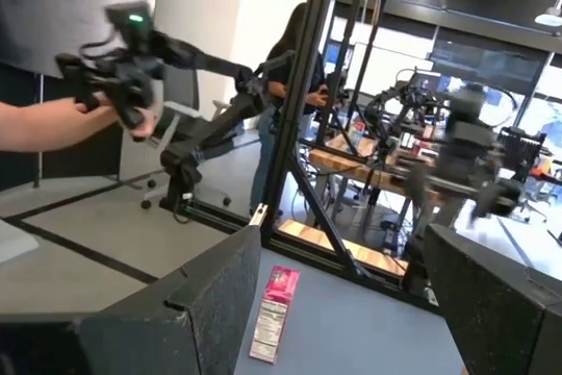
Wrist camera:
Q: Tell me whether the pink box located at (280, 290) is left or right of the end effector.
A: Left.
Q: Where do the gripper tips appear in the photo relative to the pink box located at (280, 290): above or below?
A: Above.
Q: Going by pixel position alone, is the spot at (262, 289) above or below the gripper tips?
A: Below.
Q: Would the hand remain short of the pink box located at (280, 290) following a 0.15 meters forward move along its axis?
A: Yes.
